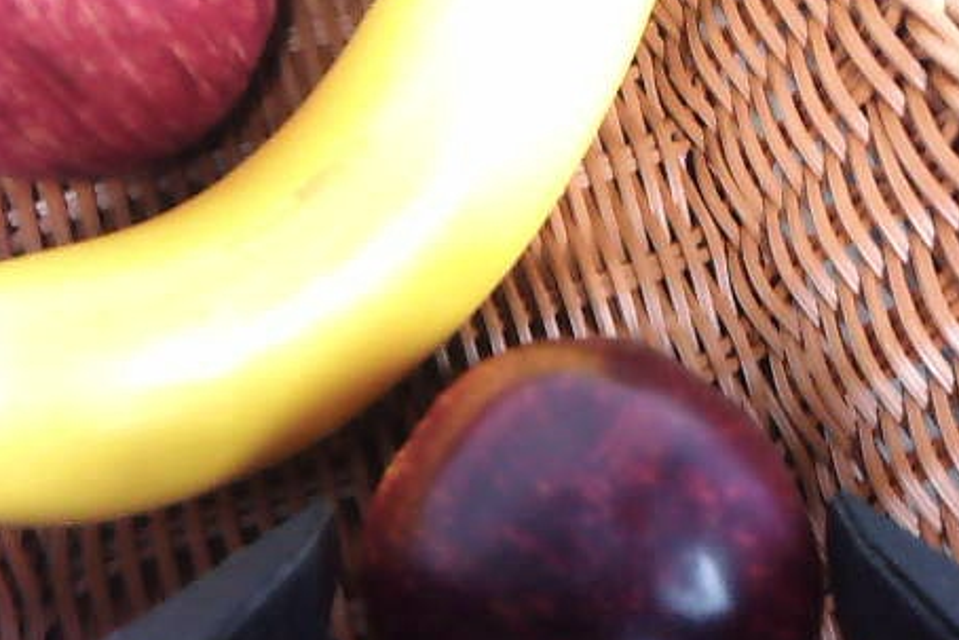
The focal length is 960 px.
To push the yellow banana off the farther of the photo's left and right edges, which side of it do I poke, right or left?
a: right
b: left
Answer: b
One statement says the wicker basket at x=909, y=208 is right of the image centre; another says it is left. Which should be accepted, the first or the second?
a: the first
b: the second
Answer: a
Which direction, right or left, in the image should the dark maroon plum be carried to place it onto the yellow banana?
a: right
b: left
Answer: b
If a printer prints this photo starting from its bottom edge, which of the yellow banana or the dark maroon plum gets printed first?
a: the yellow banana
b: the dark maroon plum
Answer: b
